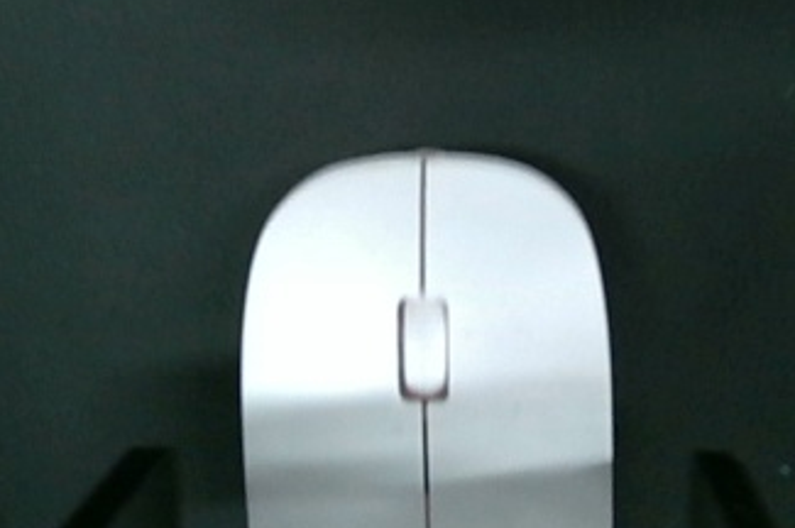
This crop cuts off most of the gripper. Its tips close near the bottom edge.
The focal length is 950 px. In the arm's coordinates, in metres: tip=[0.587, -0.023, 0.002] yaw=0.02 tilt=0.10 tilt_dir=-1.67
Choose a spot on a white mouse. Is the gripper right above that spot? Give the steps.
White mouse: pixel (426, 424)
Spot straight below the gripper: (432, 510)
Gap right in the picture ~ 0.000 m
Gap up in the picture ~ 0.021 m
Picture right, in the arm's axes = (cos(yaw), sin(yaw)) = (cos(0.02), sin(0.02)) = (1.000, 0.020)
Picture up, in the arm's axes = (-sin(yaw), cos(yaw)) = (-0.020, 1.000)
Move = gap right * picture right + gap up * picture up = 0.000 * (1.000, 0.020) + 0.021 * (-0.020, 1.000) = (0.000, 0.021) m
Target = tip + move = (0.587, -0.023) + (0.000, 0.021) = (0.587, -0.002) m
Distance to move = sqrt(0.000**2 + 0.021**2) = 0.021 m
Lined up (within 0.02 m)? 0.021 >= 0.02, so no
